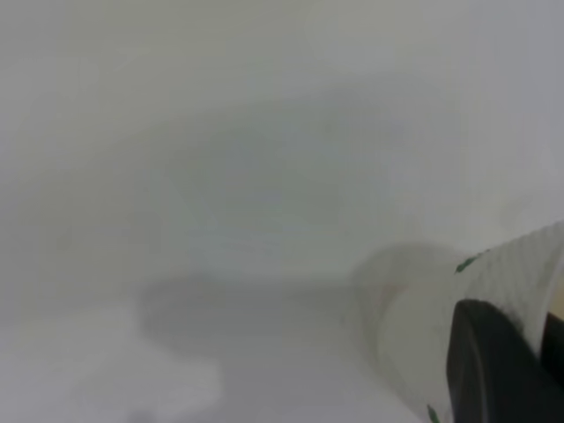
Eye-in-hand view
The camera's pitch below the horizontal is 74°.
